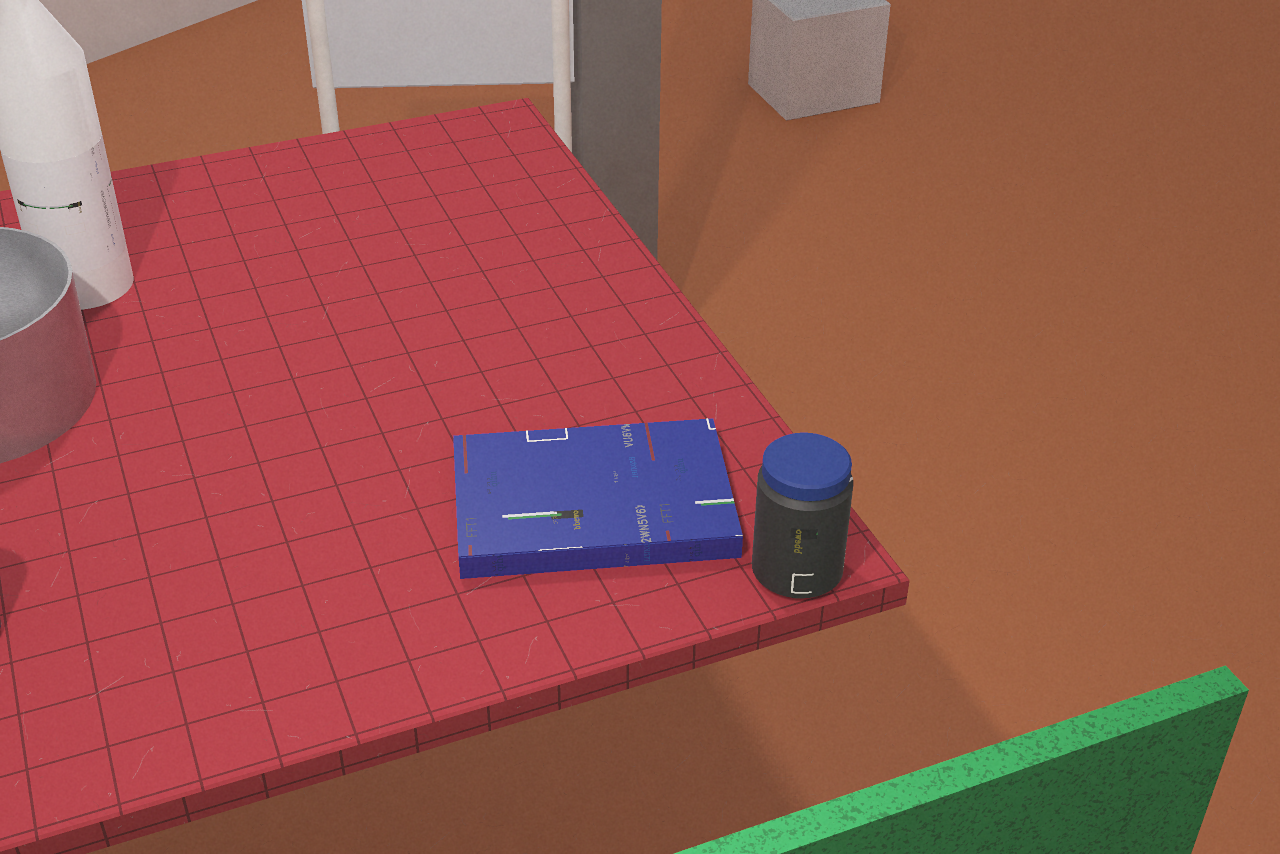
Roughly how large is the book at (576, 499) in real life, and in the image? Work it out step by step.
True size ~ 21.6 cm
Opposite edges: (456, 507), (730, 489)
Apparent size = sqrt((730 - 456)**2 + (507 - 489)**2) = 275 px
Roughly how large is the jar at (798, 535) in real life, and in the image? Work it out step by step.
True size ~ 12.4 cm
Opposite edges: (791, 597), (811, 433)
Apparent size = sqrt((811 - 791)**2 + (597 - 433)**2) = 165 px
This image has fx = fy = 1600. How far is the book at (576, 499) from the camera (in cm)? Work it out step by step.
Distance = focal length * true size / apparent size = 1600 * 21.6 / 275 = 125.7 cm
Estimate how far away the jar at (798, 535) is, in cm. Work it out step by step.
Distance = focal length * true size / apparent size = 1600 * 12.4 / 165 = 120.2 cm
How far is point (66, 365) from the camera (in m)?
1.331
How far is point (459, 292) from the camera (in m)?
1.528
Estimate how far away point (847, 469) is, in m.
1.146
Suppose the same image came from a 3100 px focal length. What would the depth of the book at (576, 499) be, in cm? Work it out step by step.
Distance = focal length * true size / apparent size = 3100 * 21.6 / 275 = 243.5 cm
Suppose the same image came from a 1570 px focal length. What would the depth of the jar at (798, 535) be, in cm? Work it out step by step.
Distance = focal length * true size / apparent size = 1570 * 12.4 / 165 = 118.0 cm
